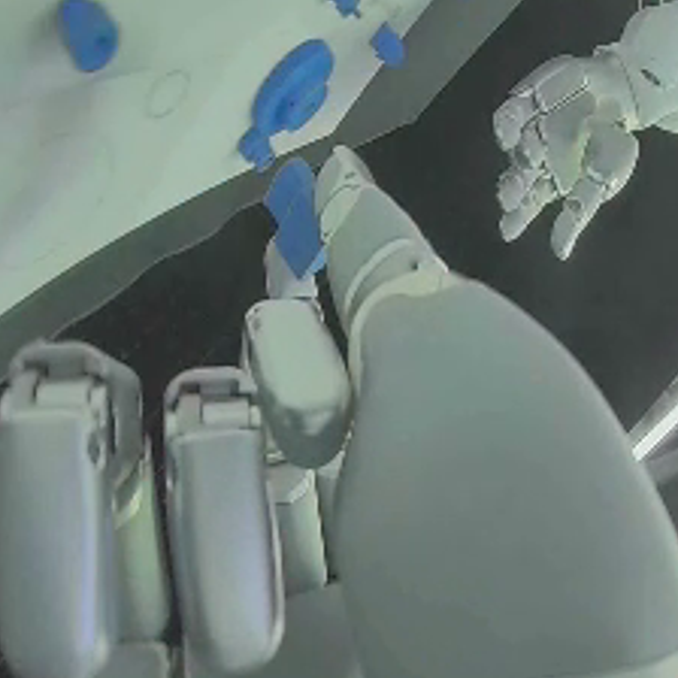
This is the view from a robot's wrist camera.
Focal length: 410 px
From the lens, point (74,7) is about 7.8 centimetres away.
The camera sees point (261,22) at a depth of 17.0 centimetres.
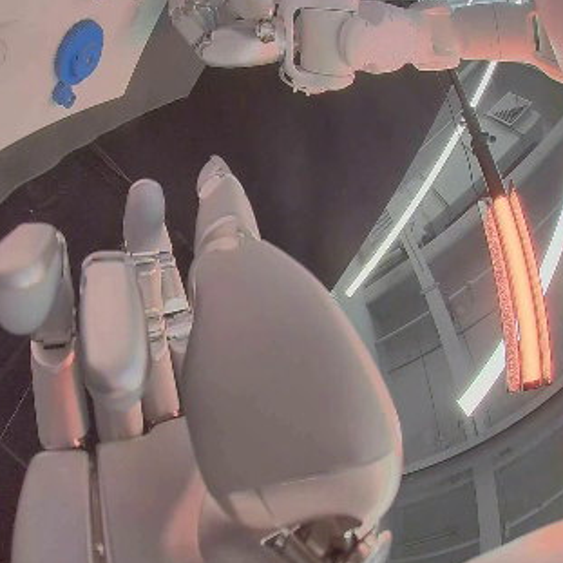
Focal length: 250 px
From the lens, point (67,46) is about 11.9 centimetres away.
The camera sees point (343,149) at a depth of 117.2 centimetres.
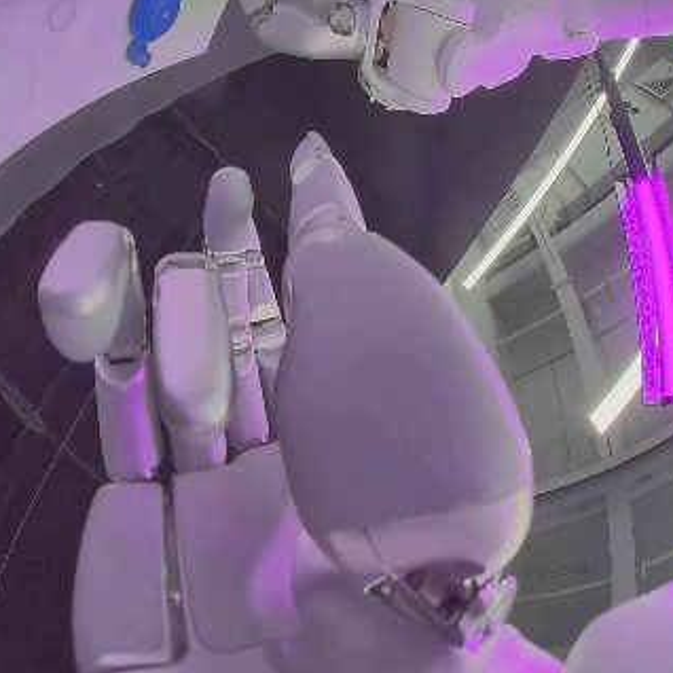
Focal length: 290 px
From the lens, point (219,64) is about 36.5 centimetres away.
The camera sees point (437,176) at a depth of 111.3 centimetres.
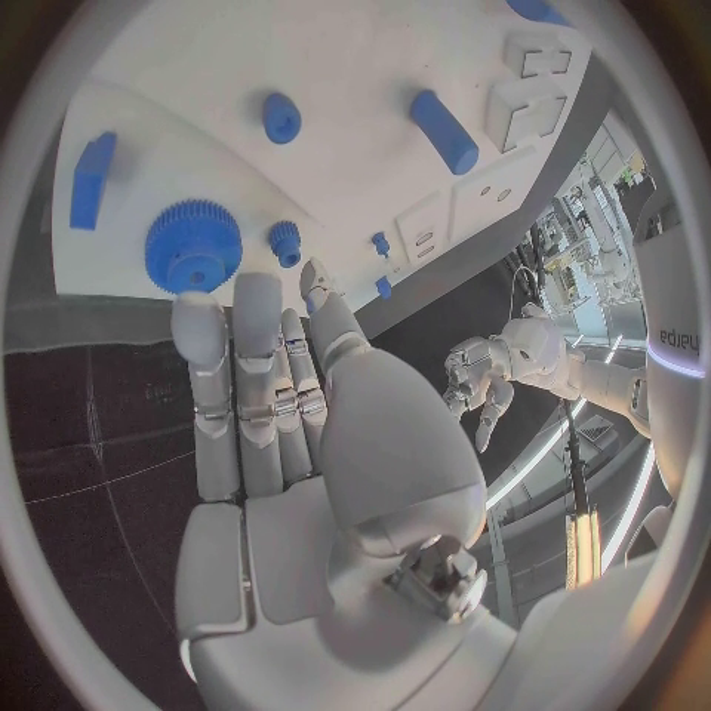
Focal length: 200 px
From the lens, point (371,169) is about 10.0 centimetres away.
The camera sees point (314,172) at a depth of 8.7 centimetres.
